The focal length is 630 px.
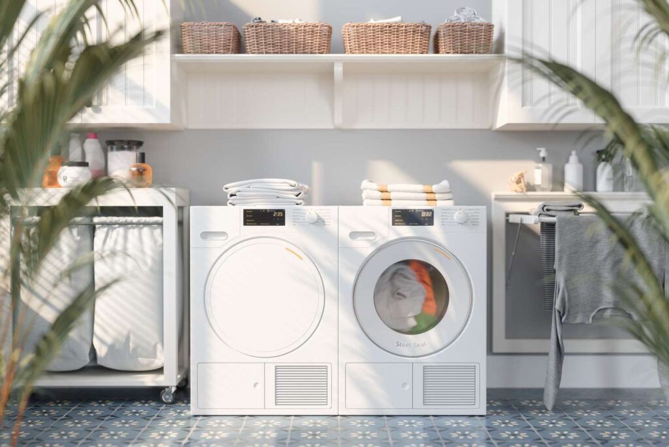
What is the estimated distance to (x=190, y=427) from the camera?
7.95ft

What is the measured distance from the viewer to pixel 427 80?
2.96m

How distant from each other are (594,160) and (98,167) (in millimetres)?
2300

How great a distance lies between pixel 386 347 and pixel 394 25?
1.35 meters

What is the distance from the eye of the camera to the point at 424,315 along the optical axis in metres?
2.52

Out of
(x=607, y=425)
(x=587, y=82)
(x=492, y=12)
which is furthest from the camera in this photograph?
(x=492, y=12)

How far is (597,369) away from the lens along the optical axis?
2.96m

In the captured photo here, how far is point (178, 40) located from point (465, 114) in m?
1.36

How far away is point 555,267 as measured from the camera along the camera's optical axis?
8.11ft

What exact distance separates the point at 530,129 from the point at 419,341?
3.66ft

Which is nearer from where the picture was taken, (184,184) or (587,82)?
(587,82)

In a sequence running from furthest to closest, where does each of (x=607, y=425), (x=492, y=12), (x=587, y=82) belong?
(x=492, y=12), (x=607, y=425), (x=587, y=82)

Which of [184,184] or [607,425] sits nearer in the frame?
[607,425]

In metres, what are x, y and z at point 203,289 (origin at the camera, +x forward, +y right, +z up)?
(2.52, -0.52, -0.26)

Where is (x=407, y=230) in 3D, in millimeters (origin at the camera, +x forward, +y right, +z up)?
(2488, 288, -26)

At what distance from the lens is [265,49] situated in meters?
2.71

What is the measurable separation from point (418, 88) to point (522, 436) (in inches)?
62.4

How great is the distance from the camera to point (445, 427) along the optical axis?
7.89 feet

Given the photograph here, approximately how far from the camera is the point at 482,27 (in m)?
2.66

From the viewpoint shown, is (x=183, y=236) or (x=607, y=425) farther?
(x=183, y=236)

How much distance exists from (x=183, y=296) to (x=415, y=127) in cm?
132

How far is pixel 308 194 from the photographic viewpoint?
9.87 feet

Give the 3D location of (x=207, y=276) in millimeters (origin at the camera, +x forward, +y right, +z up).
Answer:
(2516, -508, -212)
